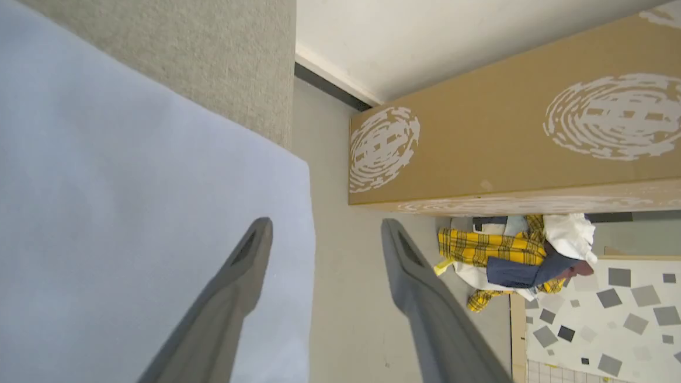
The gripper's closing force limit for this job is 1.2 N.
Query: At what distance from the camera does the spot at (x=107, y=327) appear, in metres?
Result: I'd say 0.11 meters.
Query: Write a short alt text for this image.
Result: Two gray gripper fingers reach out near a pale cloth-like surface, with a large brown box and a pile of fabric beyond.
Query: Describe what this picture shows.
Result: A gripper's view of a room shows a smooth pale surface on the left, a tall brown box with white printed designs, and a heap of fabric that includes yellow plaid.
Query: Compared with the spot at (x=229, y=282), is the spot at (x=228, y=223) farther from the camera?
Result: yes
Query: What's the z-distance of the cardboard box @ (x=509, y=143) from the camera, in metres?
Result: It's 0.47 meters away.
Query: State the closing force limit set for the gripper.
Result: The closing force limit is 1.2 N.
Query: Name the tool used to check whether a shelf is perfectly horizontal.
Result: A spirit level
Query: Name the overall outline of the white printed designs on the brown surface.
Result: Round or oval
